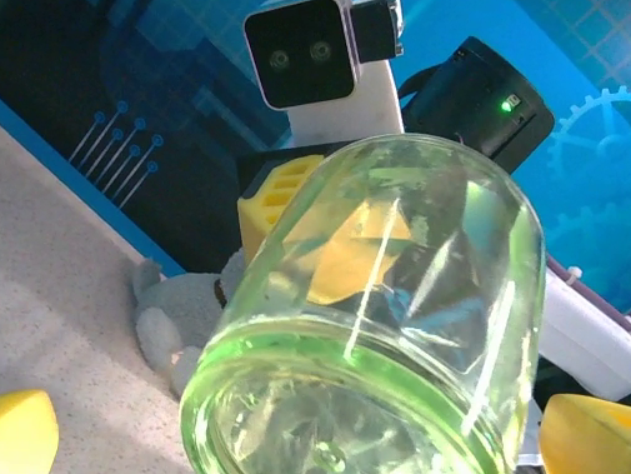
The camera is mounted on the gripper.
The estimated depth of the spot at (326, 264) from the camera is 9 cm.
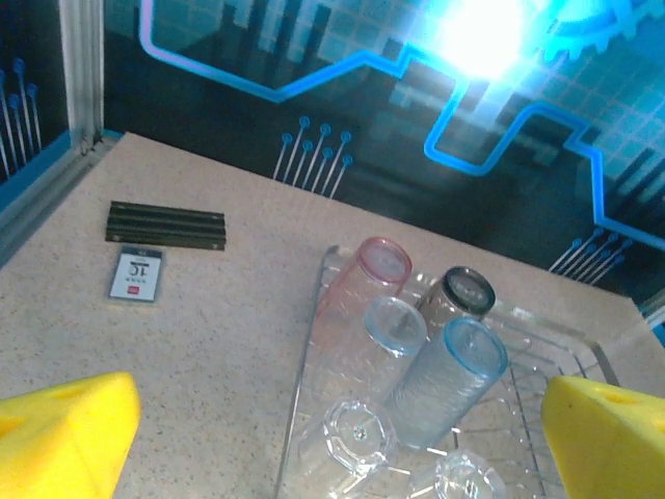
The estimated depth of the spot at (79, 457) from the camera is 7 cm.
